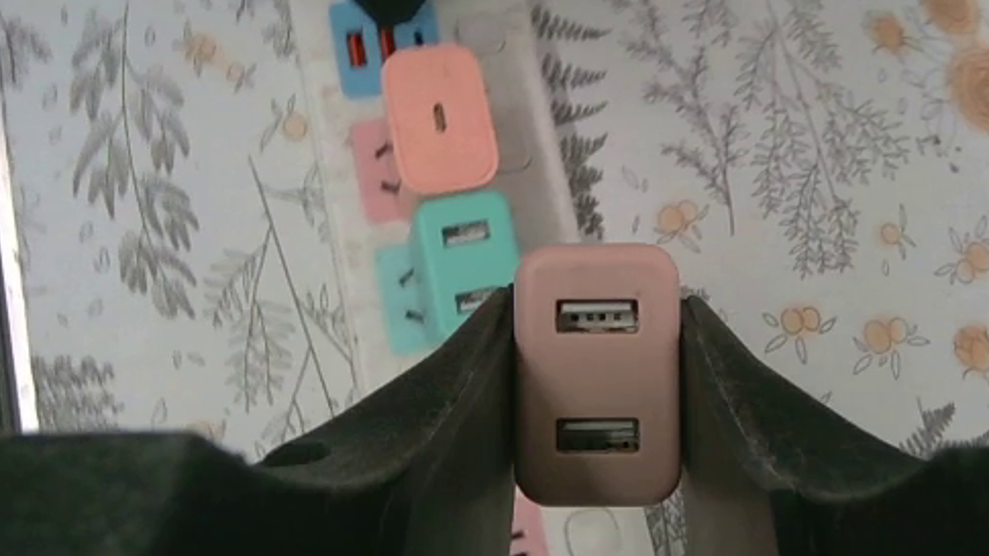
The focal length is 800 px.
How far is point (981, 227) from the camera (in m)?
0.341
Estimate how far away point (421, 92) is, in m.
0.221
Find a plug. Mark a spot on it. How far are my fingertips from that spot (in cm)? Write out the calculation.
Where the fingertips would meet: pixel (600, 311), depth ≈ 14.9 cm
Plug: pixel (596, 406), depth ≈ 12.1 cm
Forward = object depth - fingertip depth = 12.1 - 14.9 = -2.8 cm
Right of the fingertips ≈ 0.0 cm
Down from the fingertips ≈ 1.1 cm
Straight-line distance = sqrt(forward^2 + right^2 + down^2) = sqrt((-2.8)^2 + 0.0^2 + 1.1^2) = 3.0 cm
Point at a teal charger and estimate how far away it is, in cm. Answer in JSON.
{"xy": [459, 253], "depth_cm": 21.0}
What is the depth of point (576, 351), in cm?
12.1
